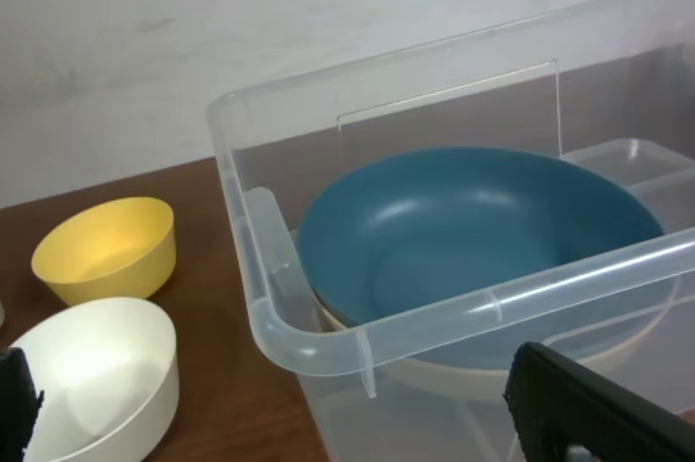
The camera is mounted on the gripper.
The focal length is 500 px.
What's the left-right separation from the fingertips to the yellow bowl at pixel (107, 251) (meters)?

For the yellow bowl at pixel (107, 251): 0.153 meters left.

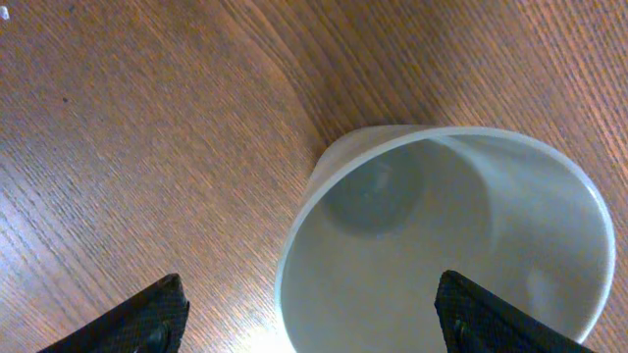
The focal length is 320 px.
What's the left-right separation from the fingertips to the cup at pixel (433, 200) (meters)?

For the cup at pixel (433, 200): 0.057 meters right.

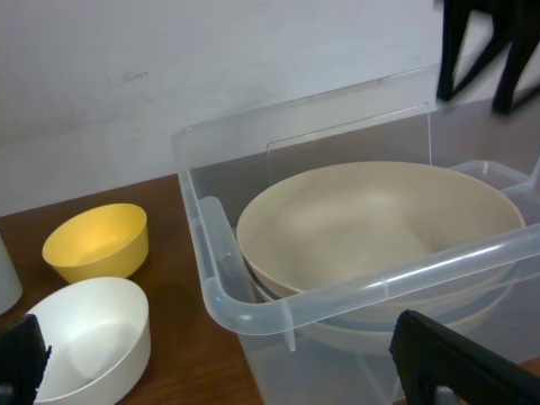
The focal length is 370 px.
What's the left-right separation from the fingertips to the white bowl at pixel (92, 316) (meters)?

For the white bowl at pixel (92, 316): 0.121 meters left.

